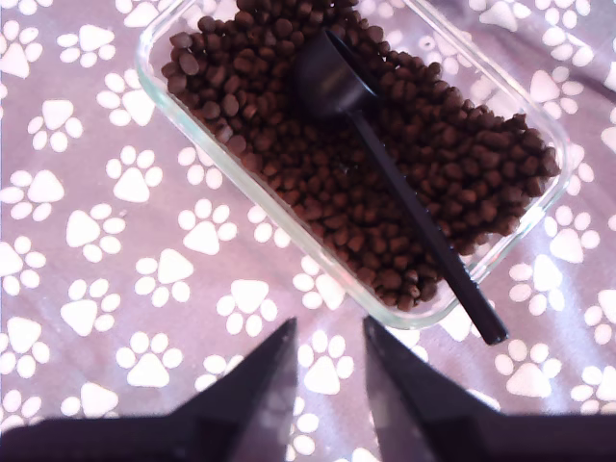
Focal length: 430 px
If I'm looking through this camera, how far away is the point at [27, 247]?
Approx. 24.6 cm

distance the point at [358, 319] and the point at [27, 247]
Approx. 19.0 cm

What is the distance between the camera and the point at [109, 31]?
Approx. 26.0 cm

